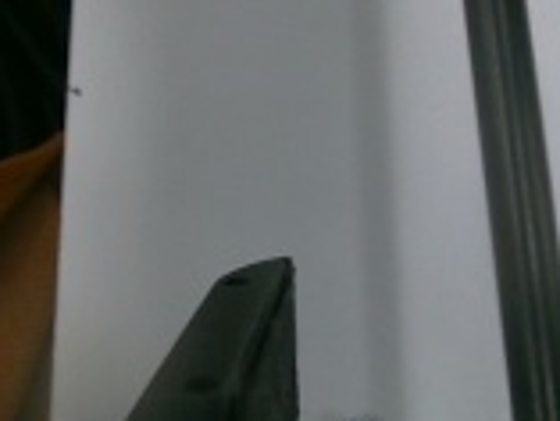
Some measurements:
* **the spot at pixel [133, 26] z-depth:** 204 mm
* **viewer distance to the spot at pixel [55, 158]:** 245 mm
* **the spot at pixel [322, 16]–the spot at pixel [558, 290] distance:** 121 mm
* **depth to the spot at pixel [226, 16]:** 199 mm
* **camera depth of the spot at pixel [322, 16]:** 193 mm
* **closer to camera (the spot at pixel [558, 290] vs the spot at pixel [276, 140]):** the spot at pixel [558, 290]
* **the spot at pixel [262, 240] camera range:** 191 mm
